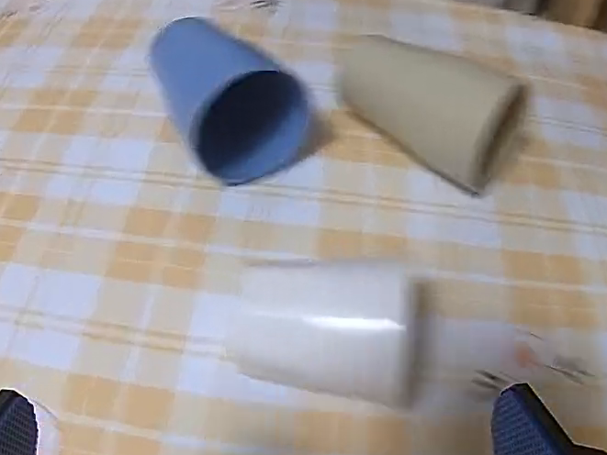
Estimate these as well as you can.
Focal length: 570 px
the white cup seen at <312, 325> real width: 2.7 inches
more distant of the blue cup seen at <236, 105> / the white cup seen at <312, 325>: the blue cup
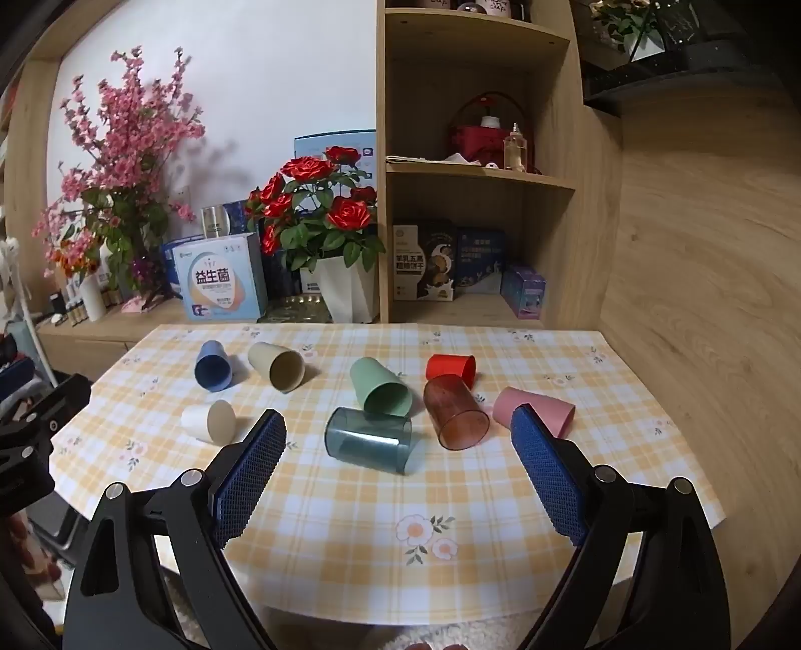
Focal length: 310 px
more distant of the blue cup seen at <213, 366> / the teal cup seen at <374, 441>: the blue cup
